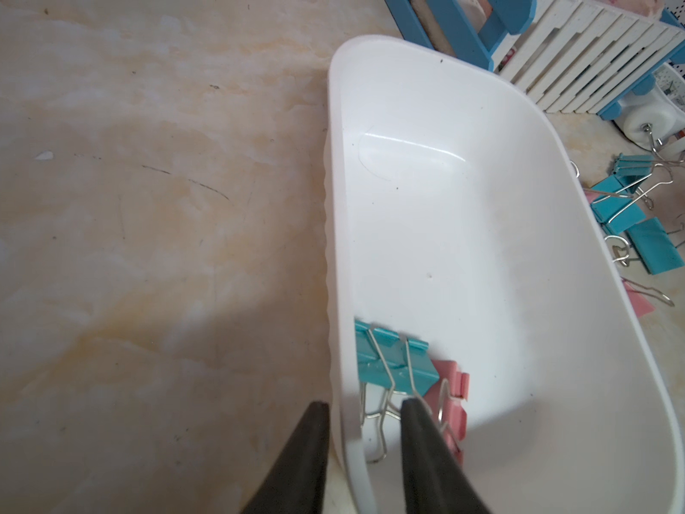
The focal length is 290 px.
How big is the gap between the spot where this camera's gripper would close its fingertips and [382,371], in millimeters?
50

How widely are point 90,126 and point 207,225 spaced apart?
0.272 feet

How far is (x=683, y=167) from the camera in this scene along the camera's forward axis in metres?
0.404

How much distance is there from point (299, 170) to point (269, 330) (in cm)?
10.1

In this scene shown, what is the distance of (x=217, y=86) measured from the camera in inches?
7.99

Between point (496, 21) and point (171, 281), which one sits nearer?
point (171, 281)

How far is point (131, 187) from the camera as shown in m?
0.161

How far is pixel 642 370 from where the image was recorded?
0.438ft

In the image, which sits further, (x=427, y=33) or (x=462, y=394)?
(x=427, y=33)

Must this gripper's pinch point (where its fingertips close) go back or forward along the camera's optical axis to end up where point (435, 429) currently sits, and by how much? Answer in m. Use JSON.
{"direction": "back", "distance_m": 0.018}

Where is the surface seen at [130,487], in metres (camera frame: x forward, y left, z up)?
(0.118, 0.082, -0.084)

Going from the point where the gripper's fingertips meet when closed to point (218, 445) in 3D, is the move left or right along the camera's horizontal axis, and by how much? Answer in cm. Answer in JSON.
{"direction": "left", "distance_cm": 6.0}

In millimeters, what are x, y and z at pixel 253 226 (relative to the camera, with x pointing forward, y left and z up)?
(172, 52, 17)

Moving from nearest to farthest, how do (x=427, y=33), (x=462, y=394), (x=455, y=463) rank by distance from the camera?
(x=455, y=463)
(x=462, y=394)
(x=427, y=33)

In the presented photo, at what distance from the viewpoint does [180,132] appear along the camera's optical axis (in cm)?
18.2

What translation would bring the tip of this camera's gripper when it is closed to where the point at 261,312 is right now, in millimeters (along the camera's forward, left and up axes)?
(60, 48, 22)

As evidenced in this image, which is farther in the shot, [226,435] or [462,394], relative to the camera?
[462,394]

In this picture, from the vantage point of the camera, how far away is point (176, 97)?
19.1 cm

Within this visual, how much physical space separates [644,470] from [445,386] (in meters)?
0.090

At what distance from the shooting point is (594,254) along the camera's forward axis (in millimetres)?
158

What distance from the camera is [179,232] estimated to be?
159 millimetres

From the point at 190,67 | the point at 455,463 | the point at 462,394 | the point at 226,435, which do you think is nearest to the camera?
the point at 455,463

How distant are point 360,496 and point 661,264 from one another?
36.9 cm

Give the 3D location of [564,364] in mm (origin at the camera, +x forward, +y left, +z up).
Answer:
(166, -135, -61)

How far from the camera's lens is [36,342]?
0.416ft

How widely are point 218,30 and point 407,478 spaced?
0.936 ft

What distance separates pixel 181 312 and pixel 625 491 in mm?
218
